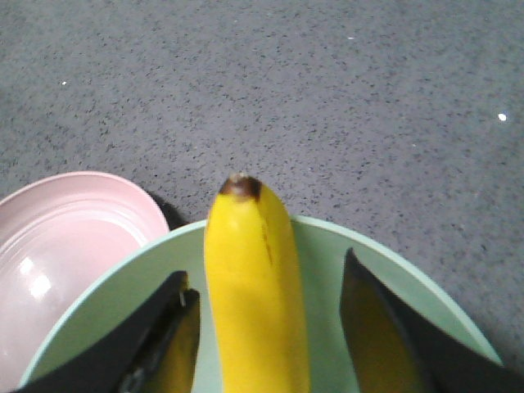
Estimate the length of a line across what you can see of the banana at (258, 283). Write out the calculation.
Actual span ≈ 3.8 cm
Edges: (209, 290), (299, 279)
Span in the image = sqrt((299 - 209)^2 + (290 - 279)^2) = 91 px
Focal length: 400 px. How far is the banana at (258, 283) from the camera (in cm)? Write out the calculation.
Distance from the camera = focal length * actual span / span in the image = 400 * 3.8 / 91 = 16.7 cm
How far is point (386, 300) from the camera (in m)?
0.090
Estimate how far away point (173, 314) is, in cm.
9.3
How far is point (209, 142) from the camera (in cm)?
34.6
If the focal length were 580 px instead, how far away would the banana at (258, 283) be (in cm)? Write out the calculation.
Distance from the camera = focal length * actual span / span in the image = 580 * 3.8 / 91 = 24.2 cm
